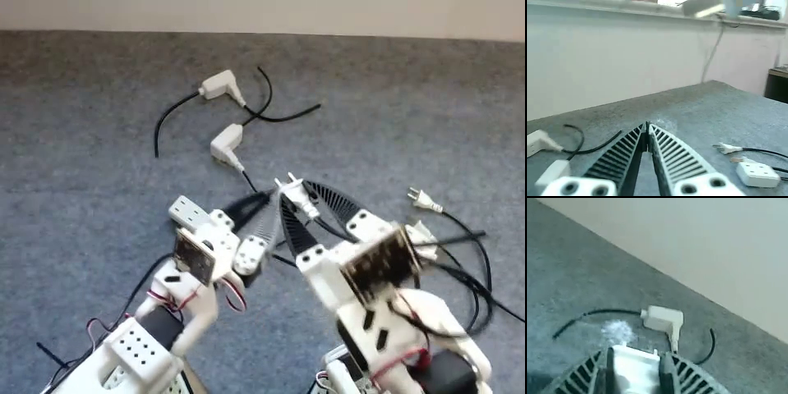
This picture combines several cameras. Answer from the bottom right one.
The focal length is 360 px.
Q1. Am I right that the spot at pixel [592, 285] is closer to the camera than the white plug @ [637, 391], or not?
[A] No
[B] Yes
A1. A

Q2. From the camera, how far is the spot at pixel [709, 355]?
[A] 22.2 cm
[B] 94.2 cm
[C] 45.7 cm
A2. C

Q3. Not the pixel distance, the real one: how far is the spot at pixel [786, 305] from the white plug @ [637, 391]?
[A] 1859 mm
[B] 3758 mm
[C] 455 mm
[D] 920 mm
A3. C

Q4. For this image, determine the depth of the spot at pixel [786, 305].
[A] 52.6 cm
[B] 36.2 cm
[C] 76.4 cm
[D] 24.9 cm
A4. A

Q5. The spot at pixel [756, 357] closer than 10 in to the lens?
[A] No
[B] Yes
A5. A

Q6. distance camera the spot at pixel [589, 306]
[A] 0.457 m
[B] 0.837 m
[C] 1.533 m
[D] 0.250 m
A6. A

